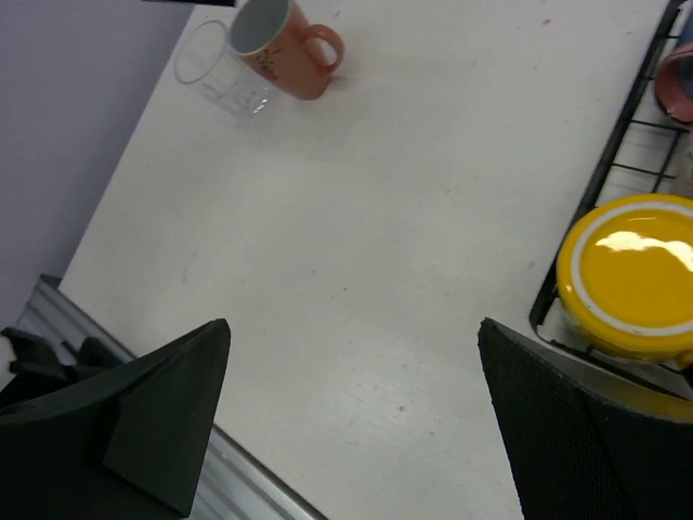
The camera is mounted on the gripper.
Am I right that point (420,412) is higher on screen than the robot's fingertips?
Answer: No.
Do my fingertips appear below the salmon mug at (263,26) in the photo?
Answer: Yes.
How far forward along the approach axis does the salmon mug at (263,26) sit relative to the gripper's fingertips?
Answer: About 15.9 inches.
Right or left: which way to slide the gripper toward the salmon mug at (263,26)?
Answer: Left.
